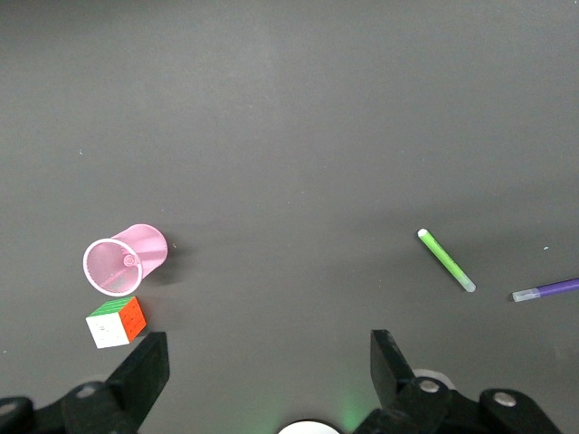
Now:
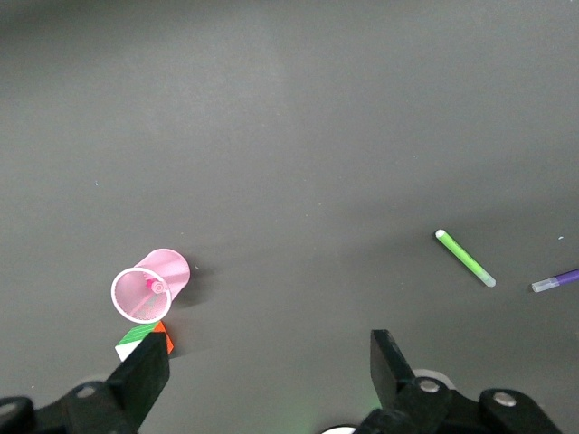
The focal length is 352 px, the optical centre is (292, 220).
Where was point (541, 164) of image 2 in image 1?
[531, 170]
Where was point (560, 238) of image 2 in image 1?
[545, 248]
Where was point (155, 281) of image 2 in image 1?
[127, 254]
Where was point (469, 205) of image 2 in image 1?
[455, 206]
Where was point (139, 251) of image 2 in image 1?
[118, 224]
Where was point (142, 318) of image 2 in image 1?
[112, 291]
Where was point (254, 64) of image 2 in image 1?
[246, 43]
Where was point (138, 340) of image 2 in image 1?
[111, 314]
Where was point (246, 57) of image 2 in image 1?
[239, 35]
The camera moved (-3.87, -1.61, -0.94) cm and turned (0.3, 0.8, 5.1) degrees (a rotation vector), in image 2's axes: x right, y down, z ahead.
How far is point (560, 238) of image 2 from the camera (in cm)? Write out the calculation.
Match in image 1: (545, 248)
Lens distortion: small
Without the rotation = (545, 248) rotated by (-0.3, -0.8, -5.1) degrees = (539, 227)
Parallax in x = 539 - 560 = -21 px
Pixels from centre = 539 - 292 = 247 px
Depth = (focal length * move right - pixels from centre * move ahead) / parallax = (352 * (-3.87) - 247 * (-0.94)) / (-21) = (-1362.24 - (-232.18)) / (-21) = -1130.06 / (-21) = 53.8 cm
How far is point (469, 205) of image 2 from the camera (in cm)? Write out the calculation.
Match in image 1: (455, 206)
Lens distortion: small
Without the rotation = (455, 206) rotated by (-0.3, -0.8, -5.1) degrees = (447, 194)
Parallax in x = 447 - 469 = -22 px
Pixels from centre = 447 - 292 = 155 px
Depth = (focal length * move right - pixels from centre * move ahead) / parallax = (352 * (-3.87) - 155 * (-0.94)) / (-22) = (-1362.24 - (-145.7)) / (-22) = -1216.54 / (-22) = 55.3 cm
